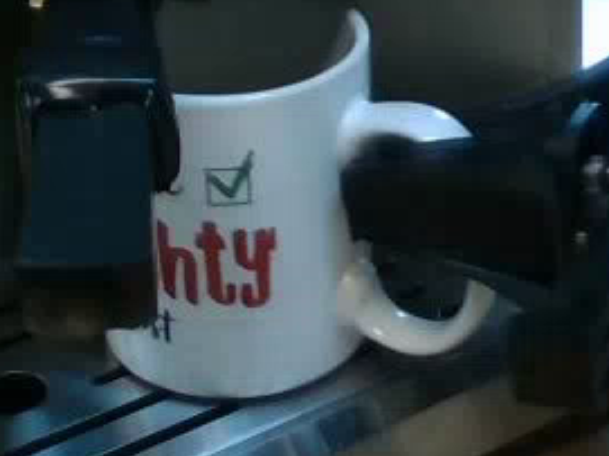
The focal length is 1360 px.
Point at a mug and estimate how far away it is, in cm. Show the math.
Pixel: (270, 295)
Opposite edges: (289, 390), (350, 11)
Size in the image = sqrt((350 - 289)^2 + (390 - 11)^2) = 384 px
True size ≈ 10.7 cm
Depth = focal length * true size / size in the image = 1360 * 10.7 / 384 = 37.9 cm
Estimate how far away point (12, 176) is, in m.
0.407
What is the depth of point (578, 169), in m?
0.320
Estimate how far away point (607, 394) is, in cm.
28.8
